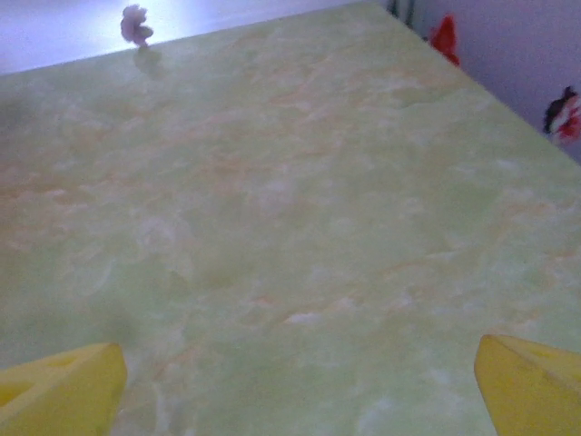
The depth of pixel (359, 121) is 0.282 meters.
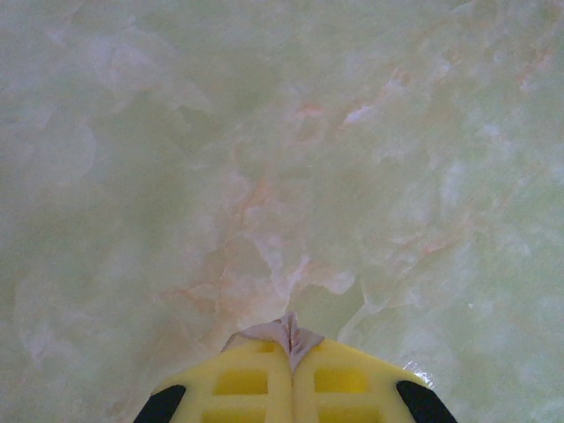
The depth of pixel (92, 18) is 0.150 meters.
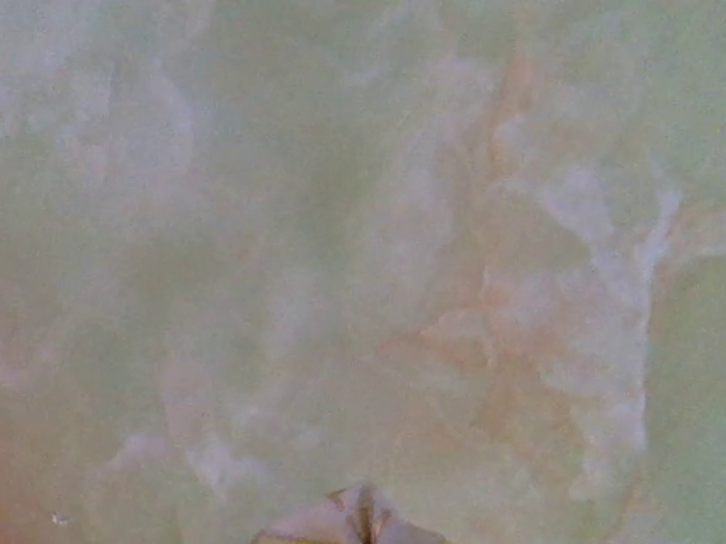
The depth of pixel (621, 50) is 0.118 meters.
